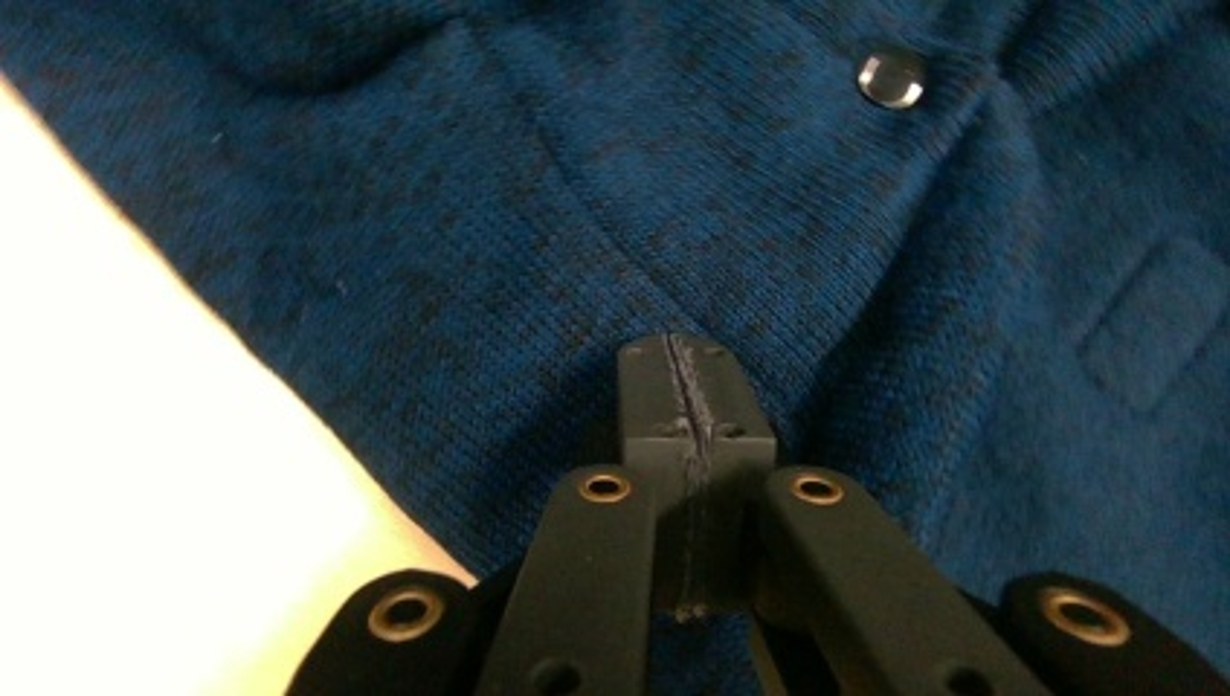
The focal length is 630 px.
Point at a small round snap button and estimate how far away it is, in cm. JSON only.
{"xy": [889, 76], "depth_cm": 12.9}
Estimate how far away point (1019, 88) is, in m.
0.134
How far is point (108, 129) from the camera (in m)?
0.116
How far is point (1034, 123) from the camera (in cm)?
13.4
